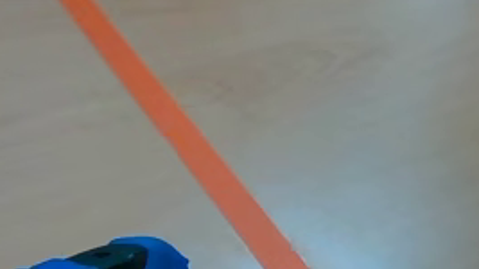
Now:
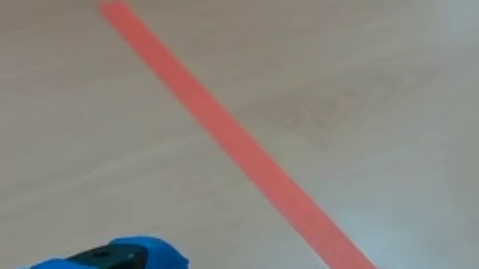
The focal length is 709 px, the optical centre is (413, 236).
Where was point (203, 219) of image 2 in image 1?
[119, 184]
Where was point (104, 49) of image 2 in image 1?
[34, 4]
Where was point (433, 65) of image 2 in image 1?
[369, 45]
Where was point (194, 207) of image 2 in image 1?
[111, 171]
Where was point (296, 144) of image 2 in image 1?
[223, 115]
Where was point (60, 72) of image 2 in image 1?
out of view
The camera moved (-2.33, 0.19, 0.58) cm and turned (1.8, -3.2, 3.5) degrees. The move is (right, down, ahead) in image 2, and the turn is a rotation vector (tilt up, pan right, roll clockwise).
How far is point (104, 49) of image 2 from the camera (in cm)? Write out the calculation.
Same point in image 1: (34, 4)
Lens distortion: too large to triangulate
Estimated depth ≈ 45.0 cm
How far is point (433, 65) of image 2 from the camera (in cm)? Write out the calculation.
Same point in image 1: (369, 45)
Lens distortion: small
Without the rotation = (369, 45) rotated by (-1.8, 3.2, -3.5) degrees = (398, 71)
Disparity in x = 398 - 433 = -35 px
Pixels from centre = 398 - 413 = -15 px
Depth = (focal length · move right - pixels from centre · move ahead) / disparity = (709 · (-2.33) - (-15) · 0.58) / (-35) = (-1651.97 - (-8.7)) / (-35) = -1643.27 / (-35) = 47.0 cm
